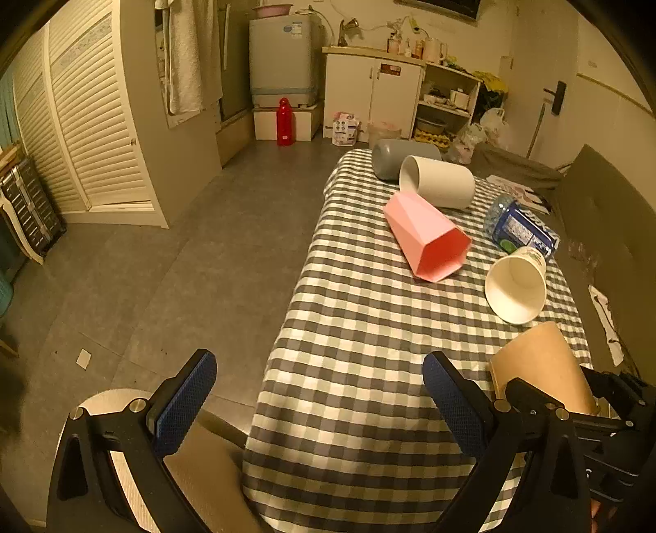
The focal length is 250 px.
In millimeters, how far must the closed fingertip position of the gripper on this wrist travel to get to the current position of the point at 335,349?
65

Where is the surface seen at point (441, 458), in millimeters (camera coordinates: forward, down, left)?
(132, 127, -88)

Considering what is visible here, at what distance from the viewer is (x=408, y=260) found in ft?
0.765

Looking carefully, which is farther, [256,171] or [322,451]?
[256,171]

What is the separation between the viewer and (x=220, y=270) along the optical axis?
90.2 centimetres

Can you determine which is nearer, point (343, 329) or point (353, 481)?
point (353, 481)

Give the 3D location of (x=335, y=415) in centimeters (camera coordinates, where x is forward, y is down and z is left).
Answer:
(15.8, 9.4, -1.2)

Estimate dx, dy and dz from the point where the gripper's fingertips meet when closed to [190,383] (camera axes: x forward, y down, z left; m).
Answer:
(-0.051, 0.004, 0.047)

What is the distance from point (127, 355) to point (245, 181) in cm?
108.9

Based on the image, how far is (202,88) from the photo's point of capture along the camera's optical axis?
862 millimetres

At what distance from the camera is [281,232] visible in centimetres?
104.5

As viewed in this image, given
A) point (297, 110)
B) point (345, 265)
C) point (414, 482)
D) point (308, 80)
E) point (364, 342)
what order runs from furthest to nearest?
point (297, 110) > point (308, 80) > point (345, 265) > point (364, 342) > point (414, 482)

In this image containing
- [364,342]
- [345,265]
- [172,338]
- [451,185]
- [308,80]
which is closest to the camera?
[364,342]

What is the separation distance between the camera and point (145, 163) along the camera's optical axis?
2.561ft

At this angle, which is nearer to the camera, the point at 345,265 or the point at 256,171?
the point at 345,265

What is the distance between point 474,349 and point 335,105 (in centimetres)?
196.6

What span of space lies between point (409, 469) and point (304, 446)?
0.076 m

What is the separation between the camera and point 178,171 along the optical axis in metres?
1.015

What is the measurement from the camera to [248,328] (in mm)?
759

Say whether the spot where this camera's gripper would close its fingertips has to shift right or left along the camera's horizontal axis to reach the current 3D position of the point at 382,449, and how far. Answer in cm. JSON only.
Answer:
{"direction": "right", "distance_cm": 4.4}

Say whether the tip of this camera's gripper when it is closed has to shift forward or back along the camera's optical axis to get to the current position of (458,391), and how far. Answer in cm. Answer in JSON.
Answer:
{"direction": "back", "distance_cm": 5.7}

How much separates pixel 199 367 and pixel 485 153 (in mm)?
1288

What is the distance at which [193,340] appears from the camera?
71.6cm

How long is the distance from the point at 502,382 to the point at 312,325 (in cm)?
15.9

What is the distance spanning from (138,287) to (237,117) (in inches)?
53.91

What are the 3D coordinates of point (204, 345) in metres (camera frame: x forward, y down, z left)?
(0.710, 0.202, 0.354)

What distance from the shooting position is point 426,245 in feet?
0.656
